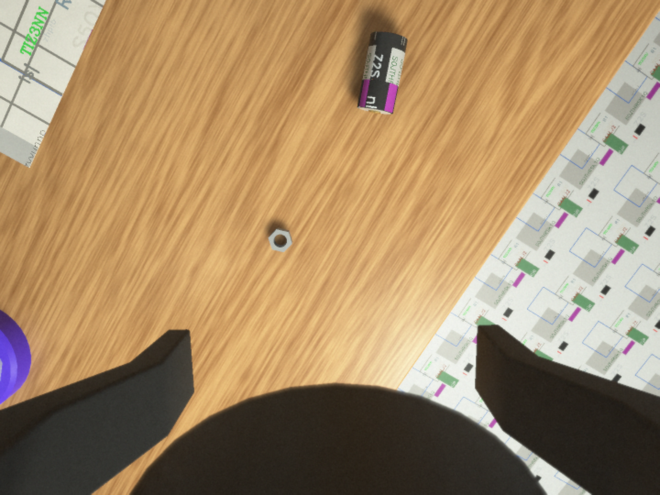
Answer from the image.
the nut near (275, 244) observed depth (cm)	36
camera range to the battery near (382, 72) (cm)	32
deeper object, point (425, 395) vs point (628, 33)	point (425, 395)
camera-to-point (176, 71) distance (cm)	34
measured distance the battery near (382, 72) to the nut near (275, 244) (cm)	15
